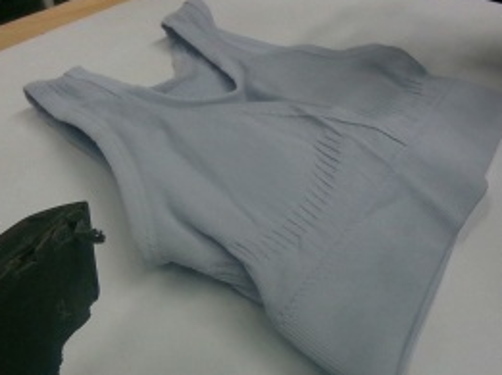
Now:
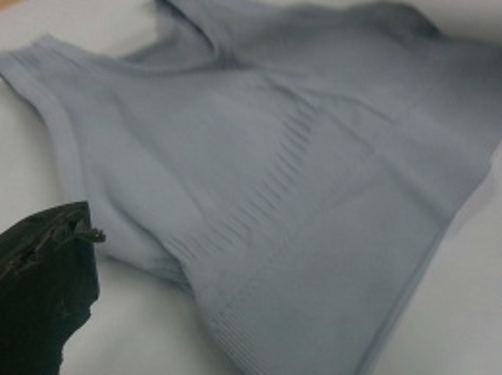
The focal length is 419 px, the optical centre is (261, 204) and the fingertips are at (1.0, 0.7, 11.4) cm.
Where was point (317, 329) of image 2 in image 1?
[366, 319]
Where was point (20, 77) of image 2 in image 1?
[59, 105]
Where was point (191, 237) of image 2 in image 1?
[252, 243]
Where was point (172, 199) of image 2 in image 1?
[228, 211]
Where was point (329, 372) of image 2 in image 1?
[382, 354]
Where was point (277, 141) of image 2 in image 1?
[312, 162]
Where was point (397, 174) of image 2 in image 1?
[414, 189]
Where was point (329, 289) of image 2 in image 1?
[371, 286]
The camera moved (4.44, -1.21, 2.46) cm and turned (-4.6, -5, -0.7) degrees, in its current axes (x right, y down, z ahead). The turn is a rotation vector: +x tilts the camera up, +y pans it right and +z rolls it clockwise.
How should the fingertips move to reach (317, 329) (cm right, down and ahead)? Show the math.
In image 1: (366, 319)
Lens distortion: small
With the camera's turn undone = (366, 319) rotated by (4.6, 5, 0.7) degrees = (402, 287)
Disparity in x = 402 - 317 = 85 px
Pixels from centre = 402 - 261 = 141 px
Depth = (focal length * move right - pixels from centre * move ahead) / disparity = (419 * 4.44 - 141 * 2.46) / 85 = (1860.36 - 346.86) / 85 = 1513.5 / 85 = 17.8 cm
Right of the camera = (x - centre x) * depth / focal length = (317 - 261) * 17.8 / 419 = 2.4 cm
Down from the camera = (y - centre y) * depth / focal length = (329 - 204) * 17.8 / 419 = 5.3 cm
Offset = (right, down, depth) - fingertips = (2.4, 5.3, 17.8) - (1.0, 0.7, 11.4) = (1.4, 4.6, 6.4) cm
Between the fingers? no
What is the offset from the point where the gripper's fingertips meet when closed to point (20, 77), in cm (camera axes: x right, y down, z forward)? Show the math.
In image 1: (59, 105)
Lens distortion: small
With the camera's turn undone = (59, 105) rotated by (4.6, 5, 0.7) degrees = (100, 71)
Disparity in x = 100 - 20 = 80 px
Pixels from centre = 100 - 261 = -161 px
Depth = (focal length * move right - pixels from centre * move ahead) / disparity = (419 * 4.44 - (-161) * 2.46) / 80 = (1860.36 - (-396.06)) / 80 = 2256.42 / 80 = 28.2 cm
Right of the camera: about -16.4 cm
Down from the camera: about -8.6 cm
Offset = (right, down, depth) - fingertips = (-16.4, -8.6, 28.2) - (1.0, 0.7, 11.4) = (-17.4, -9.3, 16.8) cm
Between the fingers? no
